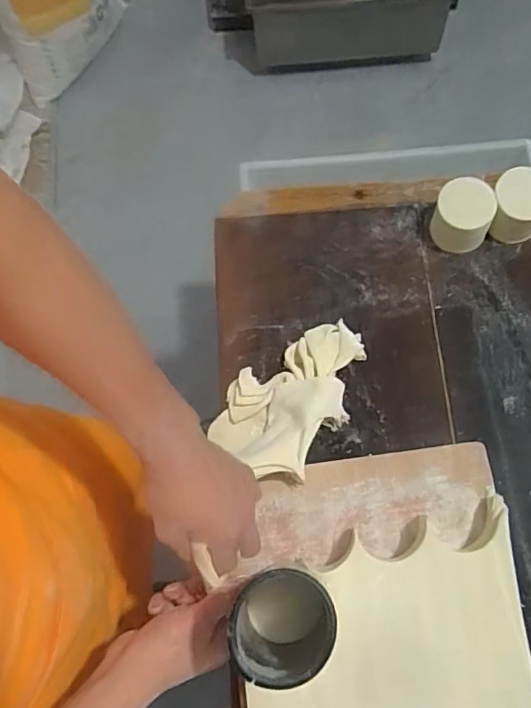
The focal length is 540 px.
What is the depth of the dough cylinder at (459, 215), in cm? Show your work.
Endpoints: (461, 177), (461, 254)
Physical span ≈ 9.5 cm
Span in the image = 254 - 177 = 77 px
Distance = focal length × physical span / span in the image = 540 × 9.5 / 77 = 66.6 cm
